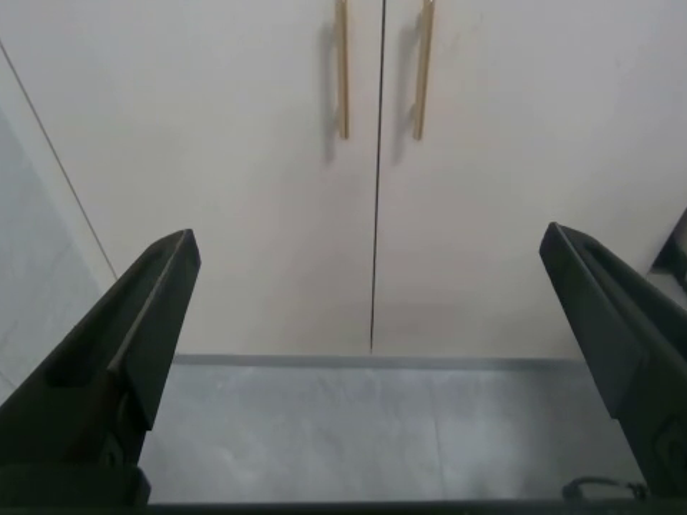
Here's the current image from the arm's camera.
Please tell me the depth of the white cabinet doors located at (239, 143) as seen from the camera. (in cm) Tell me briefly.
Looks like 53.9 cm.
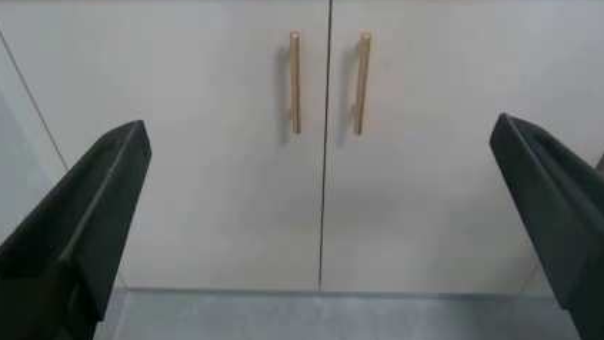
Please tell me the depth of the surface at (306, 152) as seen from the camera. (in cm) Tell me briefly.
Looks like 66.1 cm.
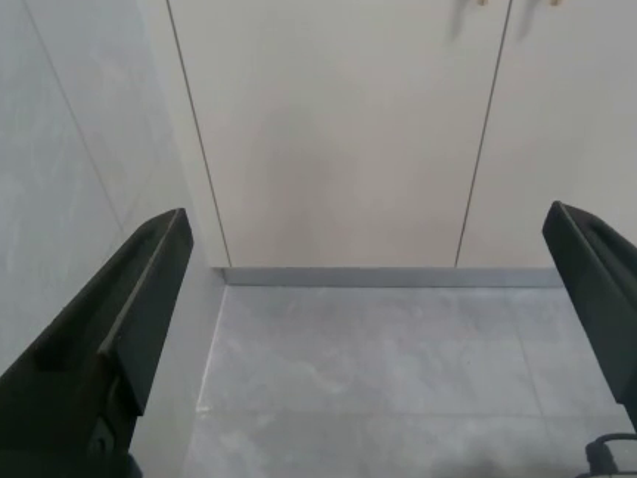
Please tell me the depth of the surface at (488, 34) as seen from the camera. (in cm) Tell me briefly.
Looks like 56.4 cm.
